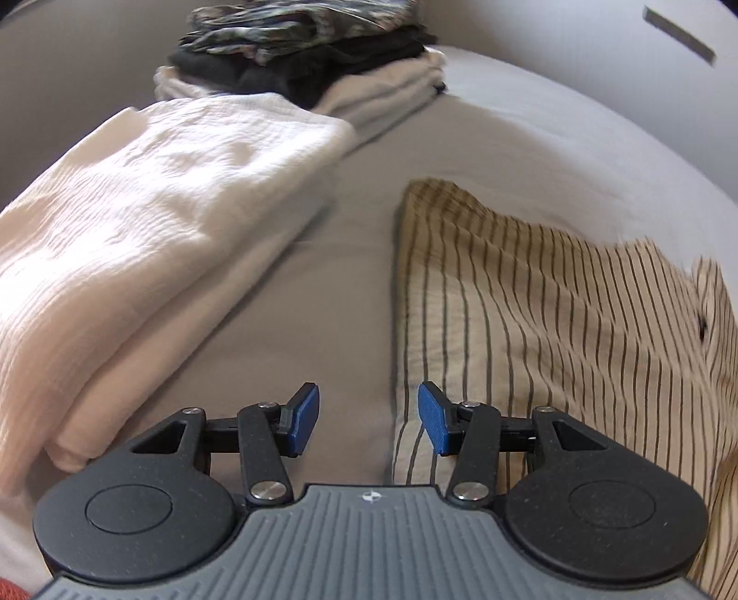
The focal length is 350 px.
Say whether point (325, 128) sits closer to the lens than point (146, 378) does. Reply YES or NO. NO
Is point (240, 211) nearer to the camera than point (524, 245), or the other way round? point (240, 211)
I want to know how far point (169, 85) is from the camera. around 285 mm
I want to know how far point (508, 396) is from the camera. around 161 mm
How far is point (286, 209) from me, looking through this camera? around 224 mm
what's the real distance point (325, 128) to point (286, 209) around 70 mm
